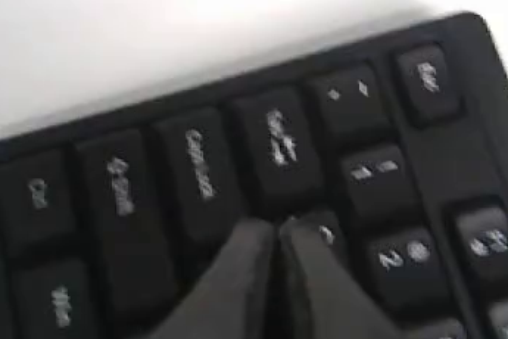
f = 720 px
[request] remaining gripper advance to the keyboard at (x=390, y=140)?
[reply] 5.6 centimetres
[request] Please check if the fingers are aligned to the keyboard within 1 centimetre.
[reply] nope
